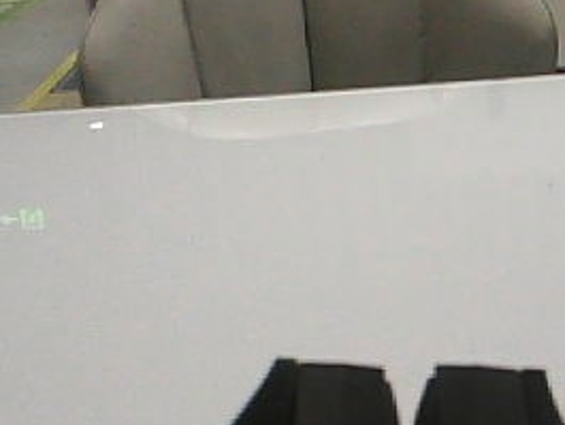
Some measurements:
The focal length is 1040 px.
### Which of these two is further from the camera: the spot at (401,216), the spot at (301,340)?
the spot at (401,216)

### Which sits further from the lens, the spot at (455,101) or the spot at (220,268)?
the spot at (455,101)

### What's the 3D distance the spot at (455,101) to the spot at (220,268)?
33.0 centimetres

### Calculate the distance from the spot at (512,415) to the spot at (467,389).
0.6 centimetres

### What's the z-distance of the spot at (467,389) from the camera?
10.5 centimetres

